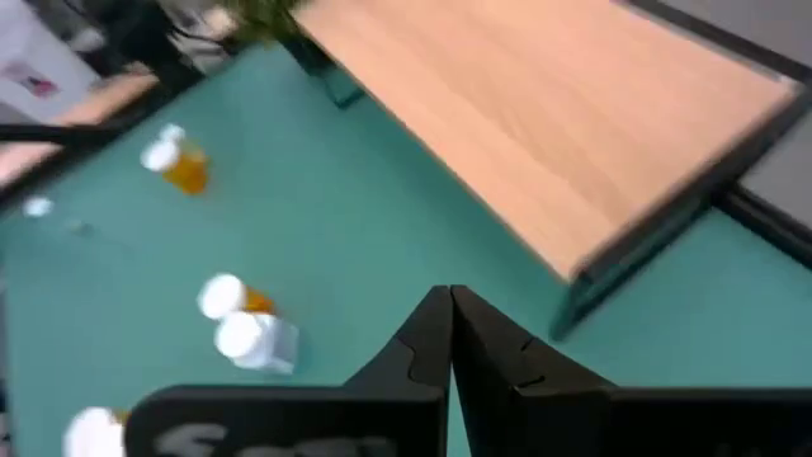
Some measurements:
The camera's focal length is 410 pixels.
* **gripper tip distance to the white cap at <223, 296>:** 33.5 cm.
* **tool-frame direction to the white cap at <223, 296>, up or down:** Down.
